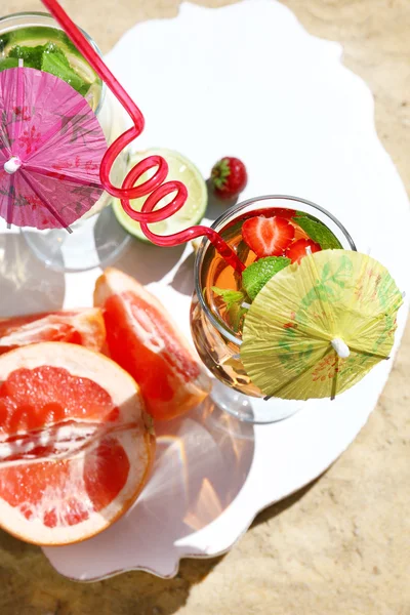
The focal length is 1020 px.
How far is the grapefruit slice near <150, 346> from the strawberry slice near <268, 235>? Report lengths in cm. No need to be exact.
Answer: 11 cm
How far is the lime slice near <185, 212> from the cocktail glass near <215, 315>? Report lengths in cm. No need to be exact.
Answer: 12 cm
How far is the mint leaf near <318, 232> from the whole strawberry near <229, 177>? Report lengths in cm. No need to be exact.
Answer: 11 cm
